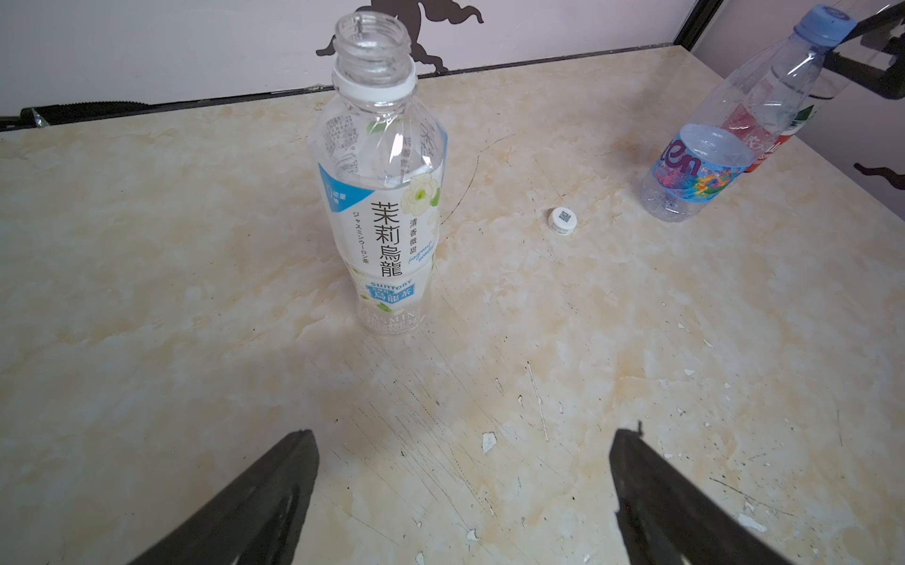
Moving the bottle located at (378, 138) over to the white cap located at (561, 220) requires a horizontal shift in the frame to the right.
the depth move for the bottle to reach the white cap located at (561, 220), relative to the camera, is farther
